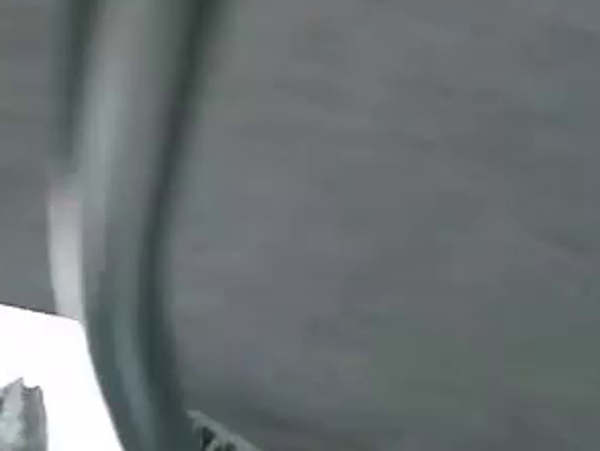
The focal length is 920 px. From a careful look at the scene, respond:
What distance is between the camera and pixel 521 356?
156 mm

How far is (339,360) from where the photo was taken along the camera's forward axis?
150 mm

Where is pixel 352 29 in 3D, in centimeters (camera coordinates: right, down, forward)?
(0.8, -3.0, 15.0)

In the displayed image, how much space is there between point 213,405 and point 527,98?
7.0cm

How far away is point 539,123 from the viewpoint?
0.515 ft

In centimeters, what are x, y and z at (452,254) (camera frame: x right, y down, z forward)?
(2.4, 0.5, 15.4)

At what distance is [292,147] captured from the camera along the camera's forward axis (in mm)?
148

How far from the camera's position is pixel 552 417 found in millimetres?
158

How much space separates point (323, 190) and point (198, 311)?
27 mm

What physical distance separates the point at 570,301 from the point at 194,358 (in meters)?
0.062

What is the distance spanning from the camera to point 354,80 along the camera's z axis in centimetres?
15.0

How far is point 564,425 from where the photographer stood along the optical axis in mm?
158

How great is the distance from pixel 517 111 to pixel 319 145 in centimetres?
3.2

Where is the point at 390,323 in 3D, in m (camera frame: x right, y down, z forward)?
(0.014, 0.016, 0.151)

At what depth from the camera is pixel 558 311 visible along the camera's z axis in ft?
0.517

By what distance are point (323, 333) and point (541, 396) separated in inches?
1.48

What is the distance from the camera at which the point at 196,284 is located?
0.144 metres
